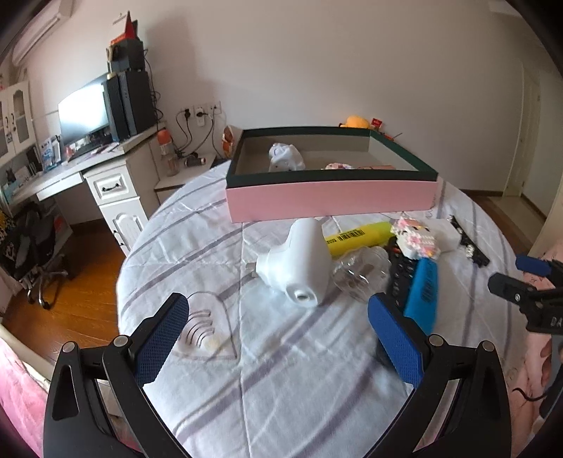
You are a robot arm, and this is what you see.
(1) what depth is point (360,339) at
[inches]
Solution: Approx. 5.2in.
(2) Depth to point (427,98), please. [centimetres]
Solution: Approx. 108.9cm.
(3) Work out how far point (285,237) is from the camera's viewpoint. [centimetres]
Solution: Approx. 22.6cm.
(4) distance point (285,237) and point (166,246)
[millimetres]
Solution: Approx. 132mm.
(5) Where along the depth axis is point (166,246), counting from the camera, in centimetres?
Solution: Approx. 21.8cm.
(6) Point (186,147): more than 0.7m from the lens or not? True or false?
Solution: True.
